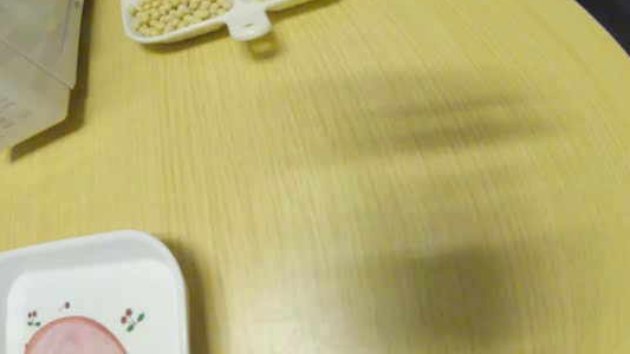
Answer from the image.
Depth reading at the table at 417,151 (centimetres)? Roughly is fine. Format: JSON
=> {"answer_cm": 17}
camera to the square white plate at 75,257 distance pls
I need it in centimetres. Roughly is fine. Format: JSON
=> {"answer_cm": 15}
what depth is the spot at pixel 43,8 at
I need it in centimetres. Roughly is fine. Format: JSON
=> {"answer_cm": 19}
closest to cam between the spot at pixel 73,11 and the spot at pixel 277,215? Format: JSON
=> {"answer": "spot at pixel 277,215"}
Is it more than 10 centimetres from the camera to the spot at pixel 300,83? Format: JSON
=> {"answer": true}
what depth is the spot at pixel 301,41 at
I need it in centimetres. Roughly is fine. Format: JSON
=> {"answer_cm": 21}
How far away does the spot at pixel 280,242 sit from the point where this was shot (centimetres)? Roughly is fine. Format: JSON
=> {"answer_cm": 16}
